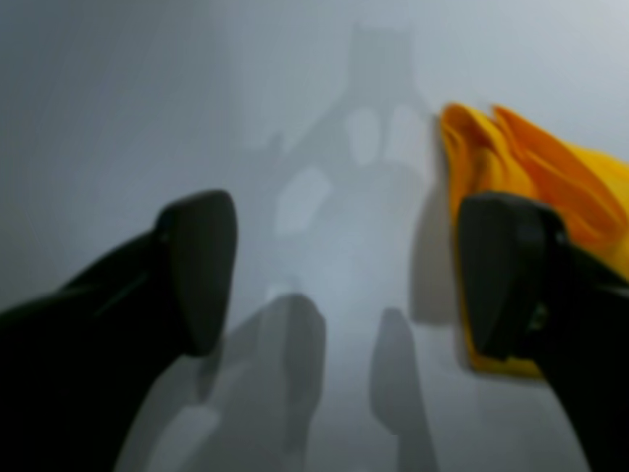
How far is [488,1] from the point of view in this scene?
29.2 centimetres

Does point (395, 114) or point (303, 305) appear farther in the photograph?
point (395, 114)

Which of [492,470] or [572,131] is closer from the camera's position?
[492,470]

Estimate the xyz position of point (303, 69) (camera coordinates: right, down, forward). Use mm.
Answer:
(-5, -84, 201)

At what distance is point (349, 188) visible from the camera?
0.606ft

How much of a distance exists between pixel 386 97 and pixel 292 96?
5.6 centimetres

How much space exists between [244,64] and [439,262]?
0.432ft

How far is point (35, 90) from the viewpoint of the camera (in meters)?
0.149

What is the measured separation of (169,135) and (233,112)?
1.22 inches

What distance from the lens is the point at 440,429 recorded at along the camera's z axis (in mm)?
154

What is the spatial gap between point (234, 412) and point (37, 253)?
8.0 cm

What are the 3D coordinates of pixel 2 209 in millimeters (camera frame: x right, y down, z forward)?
(-95, -8, 131)

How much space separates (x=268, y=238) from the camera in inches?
6.33

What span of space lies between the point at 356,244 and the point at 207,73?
3.93 inches

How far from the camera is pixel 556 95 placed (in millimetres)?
278

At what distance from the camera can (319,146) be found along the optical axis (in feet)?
0.615

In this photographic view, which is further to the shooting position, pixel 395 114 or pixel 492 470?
pixel 395 114

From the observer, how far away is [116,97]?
0.159m

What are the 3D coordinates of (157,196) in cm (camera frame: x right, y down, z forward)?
(-5.6, -1.4, 14.9)

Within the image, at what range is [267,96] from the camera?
0.187 meters

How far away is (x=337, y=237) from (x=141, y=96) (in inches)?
3.79
